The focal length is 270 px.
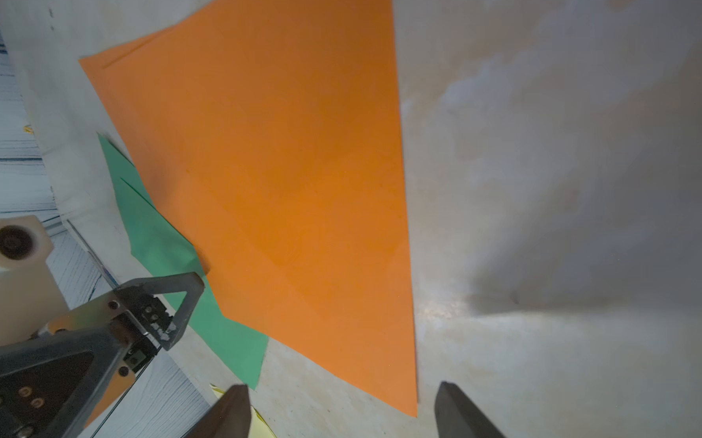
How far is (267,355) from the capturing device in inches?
10.09

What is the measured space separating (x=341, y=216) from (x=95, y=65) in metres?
0.201

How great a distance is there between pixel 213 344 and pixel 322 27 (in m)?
0.391

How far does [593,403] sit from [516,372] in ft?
0.075

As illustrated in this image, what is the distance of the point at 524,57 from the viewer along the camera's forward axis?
6.4cm

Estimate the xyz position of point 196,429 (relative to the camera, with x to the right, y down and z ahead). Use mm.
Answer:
(-43, 54, 69)

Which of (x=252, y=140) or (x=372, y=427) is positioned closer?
(x=252, y=140)

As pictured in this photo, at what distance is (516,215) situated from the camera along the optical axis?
0.259ft

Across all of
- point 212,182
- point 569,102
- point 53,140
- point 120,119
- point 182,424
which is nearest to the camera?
point 569,102

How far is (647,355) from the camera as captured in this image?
0.075m

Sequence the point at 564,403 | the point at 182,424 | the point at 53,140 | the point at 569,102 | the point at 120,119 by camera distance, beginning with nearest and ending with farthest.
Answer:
the point at 569,102 → the point at 564,403 → the point at 120,119 → the point at 53,140 → the point at 182,424

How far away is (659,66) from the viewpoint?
5.4 cm

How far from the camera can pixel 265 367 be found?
10.85 inches

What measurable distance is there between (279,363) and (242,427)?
0.183 metres

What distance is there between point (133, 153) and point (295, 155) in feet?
0.584

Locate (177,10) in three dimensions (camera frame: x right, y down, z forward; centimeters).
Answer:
(-7.4, -8.3, 11.7)

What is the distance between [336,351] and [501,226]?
0.439 feet

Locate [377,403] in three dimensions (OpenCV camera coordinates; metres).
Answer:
(0.018, 0.118, 0.175)

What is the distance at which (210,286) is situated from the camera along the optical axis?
25.8cm

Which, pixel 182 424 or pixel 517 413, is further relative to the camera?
pixel 182 424

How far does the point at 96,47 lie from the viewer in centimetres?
16.9

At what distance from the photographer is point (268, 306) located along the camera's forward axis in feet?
0.660

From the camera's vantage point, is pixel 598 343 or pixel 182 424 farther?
pixel 182 424
